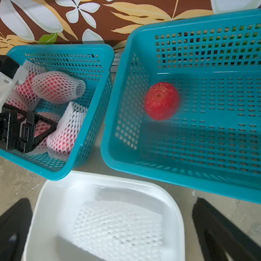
From the image, the width of the single bare red apple at (x=161, y=101) is estimated at 7cm.
